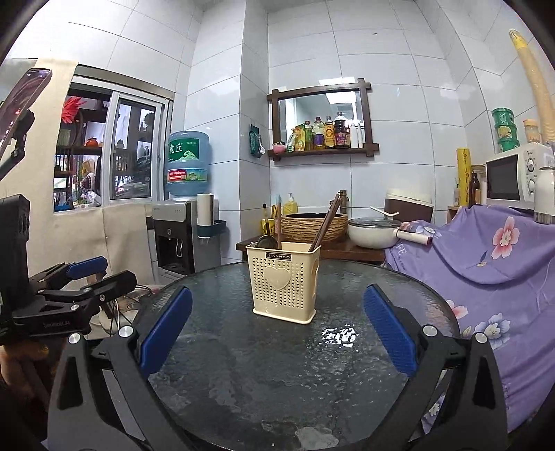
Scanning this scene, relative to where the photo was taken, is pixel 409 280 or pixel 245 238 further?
pixel 245 238

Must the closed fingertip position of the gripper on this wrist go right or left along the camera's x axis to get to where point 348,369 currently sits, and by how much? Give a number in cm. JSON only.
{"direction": "right", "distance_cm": 10.7}

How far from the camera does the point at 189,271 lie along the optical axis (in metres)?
1.096

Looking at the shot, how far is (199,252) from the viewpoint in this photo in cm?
113.7

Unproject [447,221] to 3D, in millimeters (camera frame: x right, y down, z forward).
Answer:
(1130, -15, 1089)

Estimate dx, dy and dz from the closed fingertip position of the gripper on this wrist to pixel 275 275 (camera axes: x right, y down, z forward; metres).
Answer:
(-0.004, 0.065, 0.280)

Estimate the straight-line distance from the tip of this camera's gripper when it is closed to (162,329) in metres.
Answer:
0.074

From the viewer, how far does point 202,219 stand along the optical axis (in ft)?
3.529

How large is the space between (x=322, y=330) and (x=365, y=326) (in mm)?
90

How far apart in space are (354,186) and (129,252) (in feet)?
4.803

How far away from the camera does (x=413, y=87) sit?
104.1cm

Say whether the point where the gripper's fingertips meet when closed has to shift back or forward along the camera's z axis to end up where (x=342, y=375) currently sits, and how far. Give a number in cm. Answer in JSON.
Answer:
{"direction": "forward", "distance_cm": 11.6}

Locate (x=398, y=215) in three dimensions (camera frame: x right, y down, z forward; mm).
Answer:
(641, -47, 998)

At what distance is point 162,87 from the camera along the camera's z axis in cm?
109.9

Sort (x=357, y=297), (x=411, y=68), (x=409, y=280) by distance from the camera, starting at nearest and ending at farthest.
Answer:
1. (x=357, y=297)
2. (x=409, y=280)
3. (x=411, y=68)

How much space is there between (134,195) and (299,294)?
120.9cm

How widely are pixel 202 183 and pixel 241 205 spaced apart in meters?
0.274

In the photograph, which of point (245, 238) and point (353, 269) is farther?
point (245, 238)

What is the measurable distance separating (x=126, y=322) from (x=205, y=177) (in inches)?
36.30

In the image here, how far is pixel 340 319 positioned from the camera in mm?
407

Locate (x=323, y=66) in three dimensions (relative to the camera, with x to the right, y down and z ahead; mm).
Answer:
(355, -1204, 1274)

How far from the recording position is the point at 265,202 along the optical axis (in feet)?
4.984

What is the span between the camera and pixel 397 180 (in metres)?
1.211

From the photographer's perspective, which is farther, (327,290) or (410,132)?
(410,132)

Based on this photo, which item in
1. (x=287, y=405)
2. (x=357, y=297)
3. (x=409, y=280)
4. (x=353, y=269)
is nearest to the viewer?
(x=287, y=405)

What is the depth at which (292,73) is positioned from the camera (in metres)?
1.380

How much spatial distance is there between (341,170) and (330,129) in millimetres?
287
